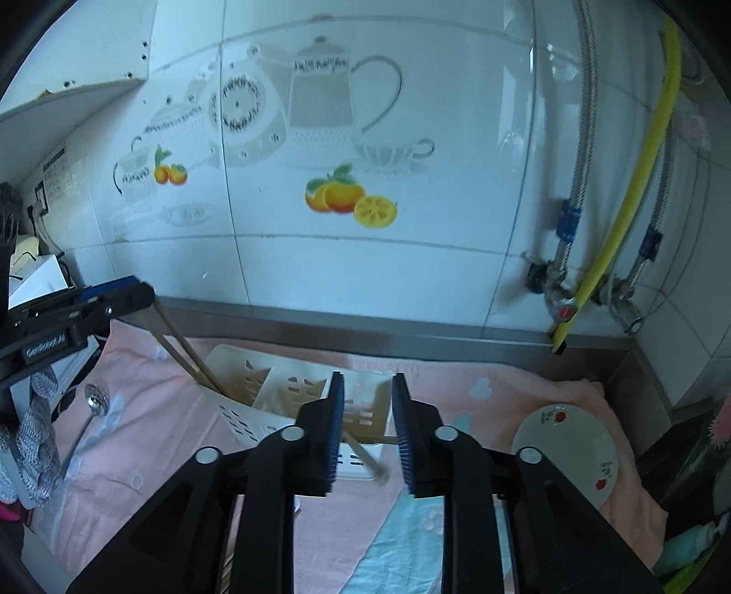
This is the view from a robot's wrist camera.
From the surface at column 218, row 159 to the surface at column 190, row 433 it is 37.0 cm.
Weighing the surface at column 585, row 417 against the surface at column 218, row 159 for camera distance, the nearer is the surface at column 218, row 159.
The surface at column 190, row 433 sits 32.4 cm from the camera.
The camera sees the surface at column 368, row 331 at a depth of 35.8 cm.
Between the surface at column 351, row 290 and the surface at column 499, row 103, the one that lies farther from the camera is the surface at column 351, row 290.
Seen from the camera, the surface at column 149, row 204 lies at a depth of 29.6 cm.
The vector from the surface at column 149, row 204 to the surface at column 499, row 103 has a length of 45.5 cm.
